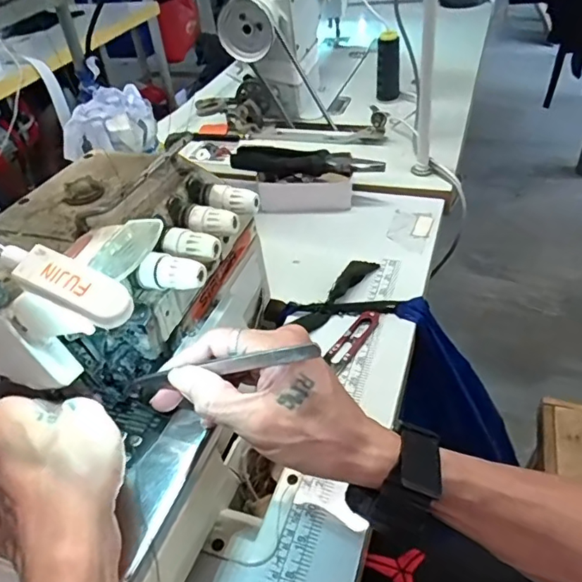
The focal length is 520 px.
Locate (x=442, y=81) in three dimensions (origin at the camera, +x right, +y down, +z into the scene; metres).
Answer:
(0.282, -0.391, 0.968)

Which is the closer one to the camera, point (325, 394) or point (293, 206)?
point (325, 394)

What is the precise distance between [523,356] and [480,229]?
2.053 feet

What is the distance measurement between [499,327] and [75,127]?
1.28 m

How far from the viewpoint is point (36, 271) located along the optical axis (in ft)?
0.72

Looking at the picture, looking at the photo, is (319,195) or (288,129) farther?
(288,129)

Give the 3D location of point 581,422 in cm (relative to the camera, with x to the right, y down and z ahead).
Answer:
(44.7, 20.2, 79.9)

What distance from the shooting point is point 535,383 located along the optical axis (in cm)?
136.2

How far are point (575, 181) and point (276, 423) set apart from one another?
2.35 m

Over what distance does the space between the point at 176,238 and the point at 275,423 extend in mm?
140

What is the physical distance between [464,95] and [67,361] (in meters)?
0.94

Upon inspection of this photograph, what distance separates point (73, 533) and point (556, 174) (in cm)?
250.2

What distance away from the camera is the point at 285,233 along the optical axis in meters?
0.67

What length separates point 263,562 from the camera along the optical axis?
36.4 centimetres

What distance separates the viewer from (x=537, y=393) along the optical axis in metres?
1.35

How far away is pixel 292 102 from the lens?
92.5 cm

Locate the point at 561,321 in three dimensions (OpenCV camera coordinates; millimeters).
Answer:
(807, 91, 1547)

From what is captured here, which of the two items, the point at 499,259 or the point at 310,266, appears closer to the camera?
the point at 310,266

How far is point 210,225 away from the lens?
35.9 cm

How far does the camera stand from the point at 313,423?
290 mm

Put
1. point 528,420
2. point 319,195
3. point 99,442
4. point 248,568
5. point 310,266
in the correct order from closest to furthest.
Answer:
point 99,442
point 248,568
point 310,266
point 319,195
point 528,420

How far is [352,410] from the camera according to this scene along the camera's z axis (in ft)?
1.01

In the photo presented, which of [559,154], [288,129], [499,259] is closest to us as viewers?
[288,129]
